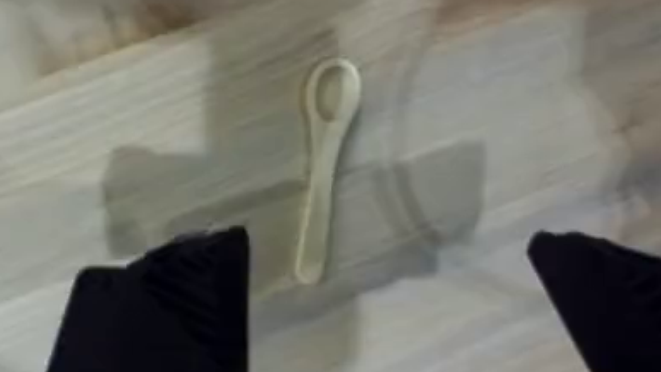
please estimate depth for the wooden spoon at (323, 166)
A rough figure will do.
31 cm
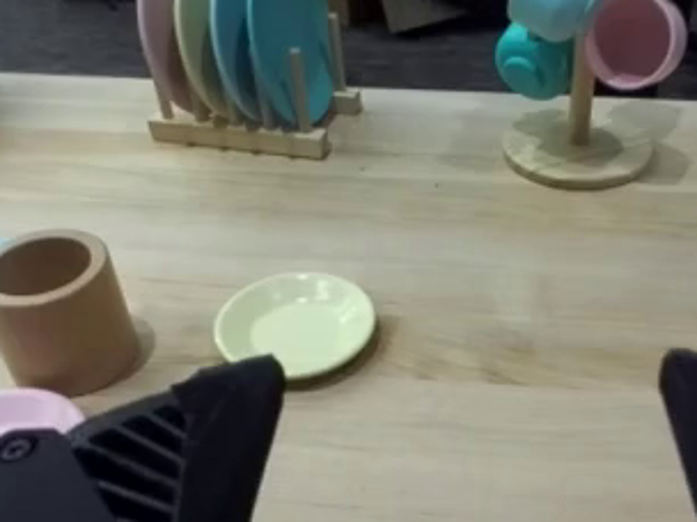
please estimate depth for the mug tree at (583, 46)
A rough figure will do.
49 cm
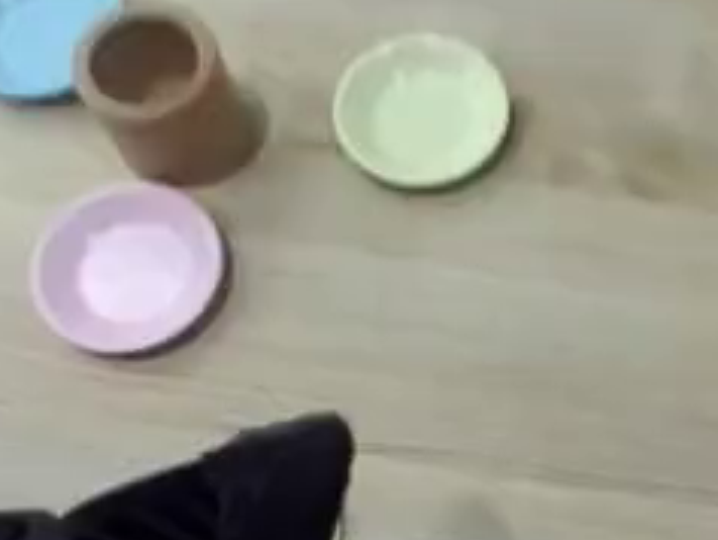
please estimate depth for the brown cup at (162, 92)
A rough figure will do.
53 cm
